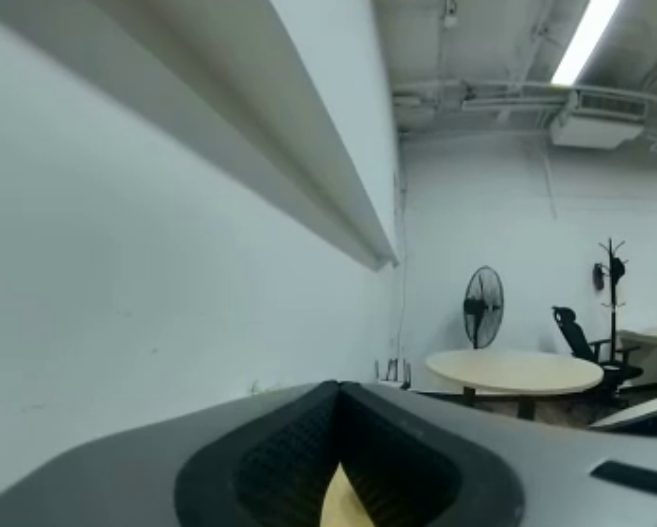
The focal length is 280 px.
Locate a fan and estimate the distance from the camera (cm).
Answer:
(481,308), 261.9 cm

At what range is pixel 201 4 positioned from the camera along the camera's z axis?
0.902 feet

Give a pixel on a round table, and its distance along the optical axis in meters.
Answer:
(515, 372), 1.337 meters

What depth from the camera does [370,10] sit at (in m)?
1.244

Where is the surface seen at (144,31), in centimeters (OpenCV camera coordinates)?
(-24.9, -31.0, 27.6)

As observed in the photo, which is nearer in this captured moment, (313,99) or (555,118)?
(313,99)

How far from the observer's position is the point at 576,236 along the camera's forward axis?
2803mm

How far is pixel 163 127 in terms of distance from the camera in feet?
1.139

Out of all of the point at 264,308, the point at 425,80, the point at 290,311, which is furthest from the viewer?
the point at 425,80

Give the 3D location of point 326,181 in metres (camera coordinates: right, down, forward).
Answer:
(-0.006, -0.265, 0.893)

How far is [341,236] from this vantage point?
4.379ft

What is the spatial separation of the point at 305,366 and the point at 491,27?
2.965 metres

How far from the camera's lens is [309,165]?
79.0cm

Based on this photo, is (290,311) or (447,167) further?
(447,167)

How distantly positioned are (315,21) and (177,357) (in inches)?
24.67

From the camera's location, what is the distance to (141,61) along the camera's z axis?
0.939 feet

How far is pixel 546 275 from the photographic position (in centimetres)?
279.4

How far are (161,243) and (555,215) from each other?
3.968 m

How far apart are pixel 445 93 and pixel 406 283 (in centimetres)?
215.0
